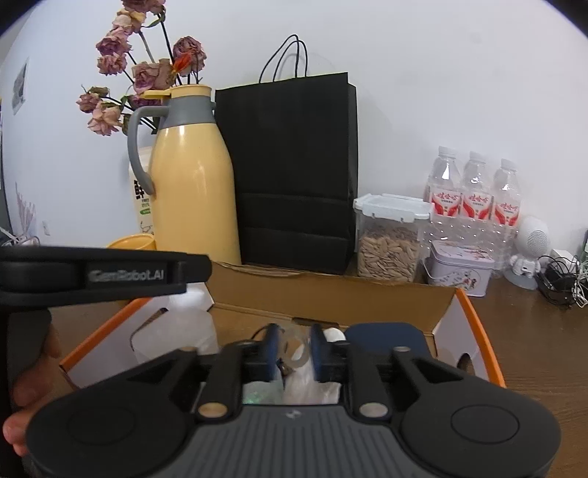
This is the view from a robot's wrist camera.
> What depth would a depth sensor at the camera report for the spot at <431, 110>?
Around 0.396 meters
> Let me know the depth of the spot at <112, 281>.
Around 0.099 meters
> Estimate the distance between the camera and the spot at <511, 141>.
Around 0.356 meters
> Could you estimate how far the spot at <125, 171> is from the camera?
Around 0.689 meters
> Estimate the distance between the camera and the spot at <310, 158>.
Around 0.405 meters
